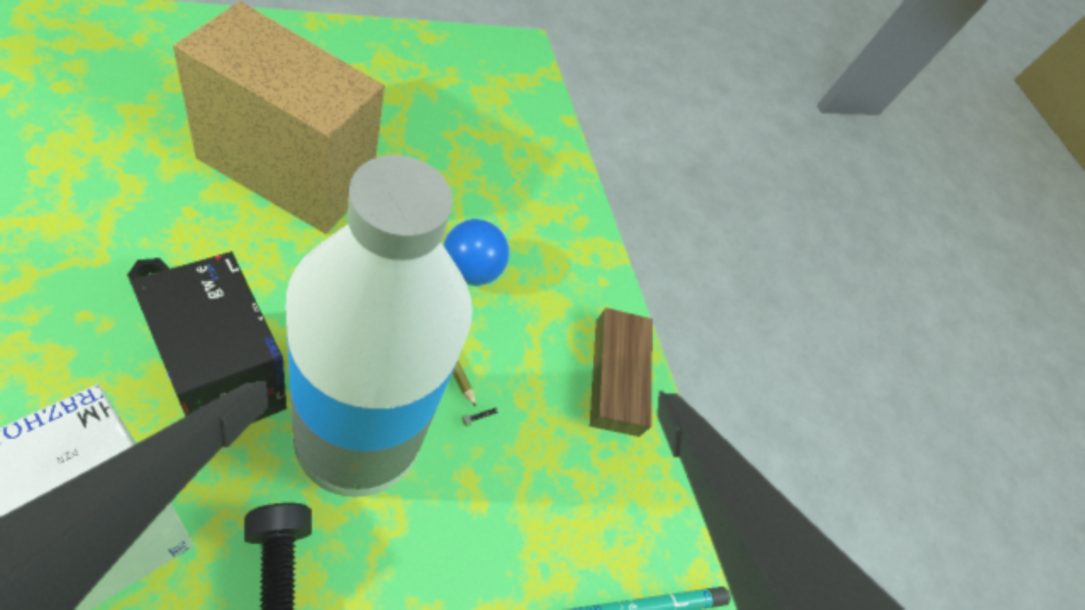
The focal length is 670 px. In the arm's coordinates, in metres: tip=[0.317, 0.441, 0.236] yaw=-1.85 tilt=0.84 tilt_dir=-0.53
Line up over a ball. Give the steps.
Ball: at (478, 251)
Where the gripper would land, going straight down: (382, 563)
Error right in the picture ≈ 0.030 m
Error up in the picture ≈ 0.175 m
Picture right, in the arm's axes = (cos(yaw), sin(yaw)) = (cos(-1.85), sin(-1.85)) = (-0.276, -0.961)
Picture up, in the arm's axes = (-sin(yaw), cos(yaw)) = (0.961, -0.276)
Move = error right × picture right + error up × picture up = 0.030 × (-0.276, -0.961) + 0.175 × (0.961, -0.276) = (0.160, -0.077) m
Target = tip + move = (0.317, 0.441) + (0.160, -0.077) = (0.477, 0.364) m
Distance to move = √(0.160² + (-0.077)²) = 0.178 m
Lined up before moving (within 0.02 m)? 0.178 ≥ 0.02, so no
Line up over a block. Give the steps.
Block: at (623, 373)
Where the gripper would land, going straight down: (382, 563)
Error right in the picture ≈ 0.129 m
Error up in the picture ≈ 0.118 m
Picture right, in the arm's axes = (cos(yaw), sin(yaw)) = (cos(-1.85), sin(-1.85)) = (-0.276, -0.961)
Picture up, in the arm's axes = (-sin(yaw), cos(yaw)) = (0.961, -0.276)
Move = error right × picture right + error up × picture up = 0.129 × (-0.276, -0.961) + 0.118 × (0.961, -0.276) = (0.078, -0.157) m
Target = tip + move = (0.317, 0.441) + (0.078, -0.157) = (0.395, 0.284) m
Distance to move = √(0.078² + (-0.157)²) = 0.175 m
Lined up before moving (within 0.02 m)? 0.175 ≥ 0.02, so no
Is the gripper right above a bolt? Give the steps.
Bolt: at (277, 549)
Where the gripper would land, going straight down: (382, 563)
Error right in the picture ≈ -0.050 m
Error up in the picture ≈ -0.001 m
Picture right, in the arm's axes = (cos(yaw), sin(yaw)) = (cos(-1.85), sin(-1.85)) = (-0.276, -0.961)
Picture up, in the arm's axes = (-sin(yaw), cos(yaw)) = (0.961, -0.276)
Move = error right × picture right + error up × picture up = -0.050 × (-0.276, -0.961) + (-0.001) × (0.961, -0.276) = (0.013, 0.048) m
Target = tip + move = (0.317, 0.441) + (0.013, 0.048) = (0.330, 0.489) m
Distance to move = √(0.013² + 0.048²) = 0.050 m
Lined up (within 0.02 m)? 0.050 ≥ 0.02, so no
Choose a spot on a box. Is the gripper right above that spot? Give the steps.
Box: at (211, 332)
Where the gripper would land, going straight down: (382, 563)
Error right in the picture ≈ -0.094 m
Error up in the picture ≈ 0.082 m
Picture right, in the arm's axes = (cos(yaw), sin(yaw)) = (cos(-1.85), sin(-1.85)) = (-0.276, -0.961)
Picture up, in the arm's axes = (-sin(yaw), cos(yaw)) = (0.961, -0.276)
Move = error right × picture right + error up × picture up = -0.094 × (-0.276, -0.961) + 0.082 × (0.961, -0.276) = (0.105, 0.068) m
Target = tip + move = (0.317, 0.441) + (0.105, 0.068) = (0.422, 0.509) m
Distance to move = √(0.105² + 0.068²) = 0.125 m
Lined up (within 0.02 m)? 0.125 ≥ 0.02, so no
